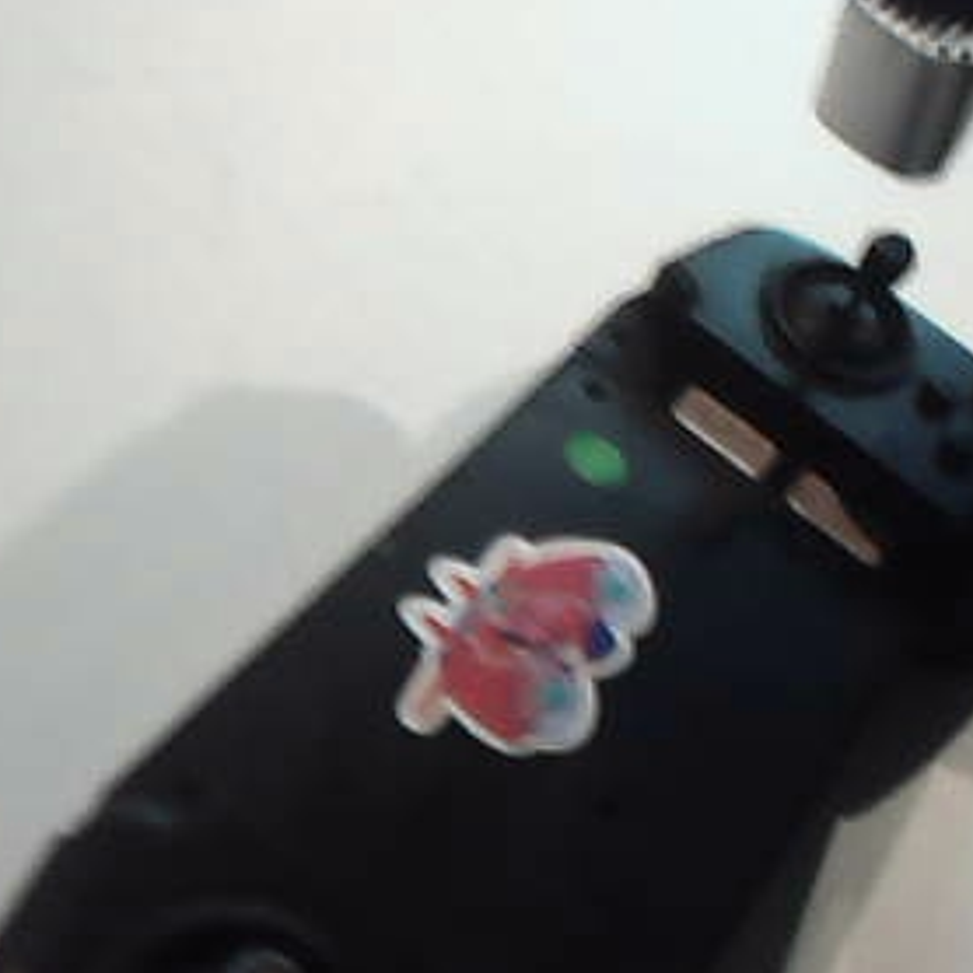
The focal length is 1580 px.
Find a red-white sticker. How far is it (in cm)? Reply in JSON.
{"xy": [530, 628], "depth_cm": 24.8}
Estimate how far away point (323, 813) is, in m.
0.220
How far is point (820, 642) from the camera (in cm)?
26.8
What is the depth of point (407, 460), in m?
0.294
